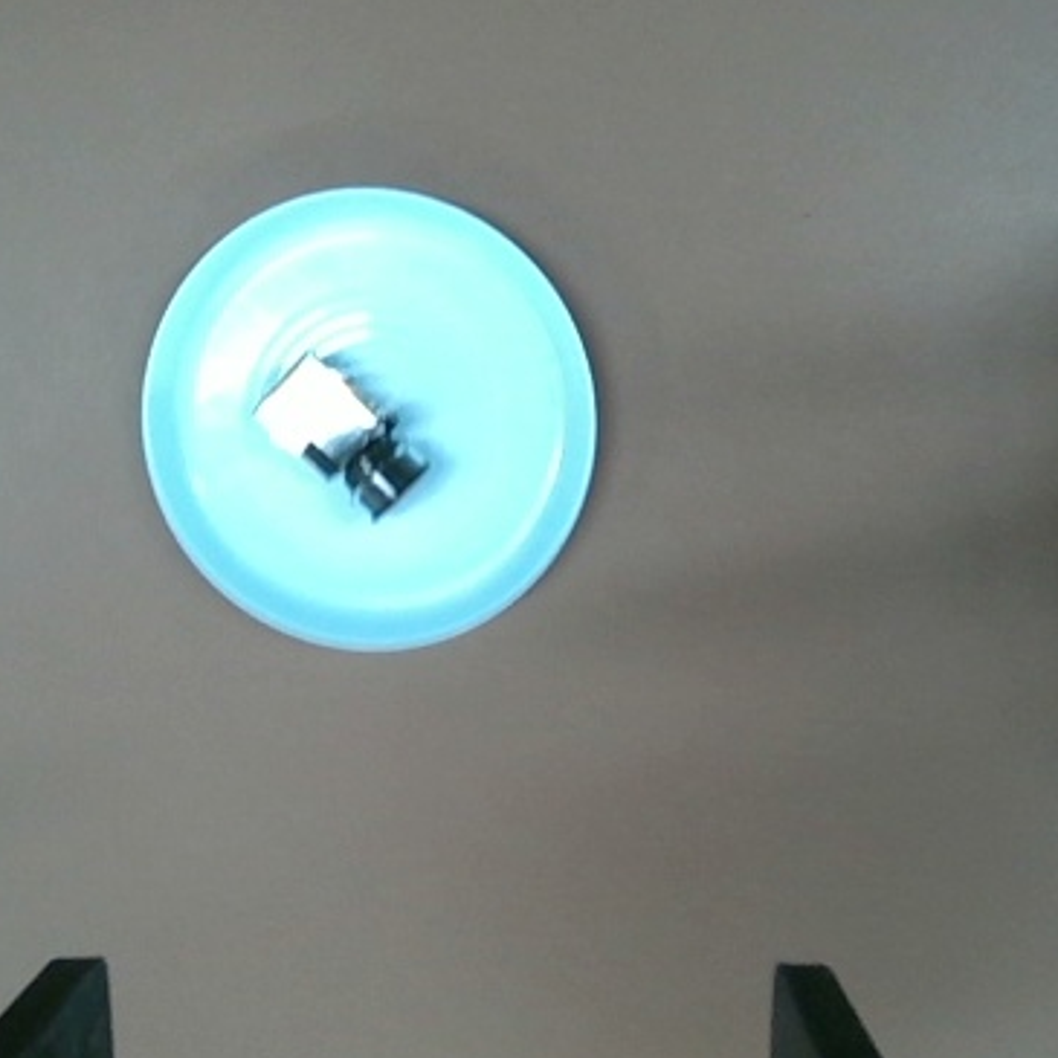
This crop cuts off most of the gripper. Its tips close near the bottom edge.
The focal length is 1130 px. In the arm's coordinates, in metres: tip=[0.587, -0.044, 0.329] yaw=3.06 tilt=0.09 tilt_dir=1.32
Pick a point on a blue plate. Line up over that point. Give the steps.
Blue plate: at (381, 282)
Where the gripper would land: (498, 613)
Offset right in the image ≈ -0.044 m
Offset up in the image ≈ 0.137 m
Image right, in the arm's axes = (cos(yaw), sin(yaw)) = (cos(3.06), sin(3.06)) = (-0.997, 0.082)
Image up, in the arm's axes = (-sin(yaw), cos(yaw)) = (-0.082, -0.997)
Move = offset right * image right + offset up * image up = -0.044 * (-0.997, 0.082) + 0.137 * (-0.082, -0.997) = (0.033, -0.140) m
Target = tip + move = (0.587, -0.044) + (0.033, -0.140) = (0.620, -0.184) m
Length of the move = sqrt(0.033^2 + (-0.140)^2) = 0.144 m
Lined up to begin with (within 0.02 m)? 0.144 >= 0.02, so no
